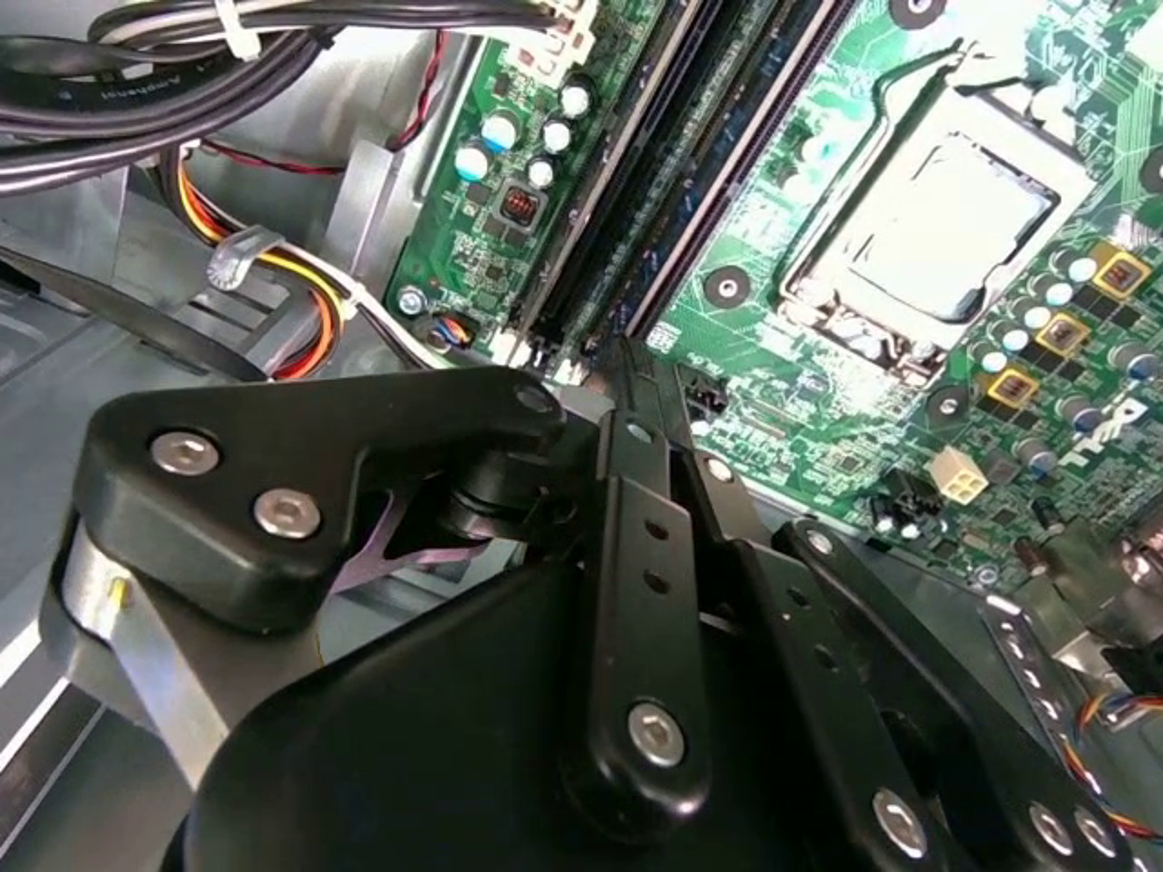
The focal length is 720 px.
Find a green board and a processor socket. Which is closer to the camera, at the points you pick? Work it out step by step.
Green board: pixel (818, 422), depth ≈ 21.3 cm
Processor socket: pixel (951, 198), depth ≈ 17.1 cm
Comparison: 17.1 < 21.3
Answer: processor socket
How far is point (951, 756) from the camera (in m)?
0.086
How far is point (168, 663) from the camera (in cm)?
6.8
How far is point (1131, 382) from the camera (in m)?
0.200
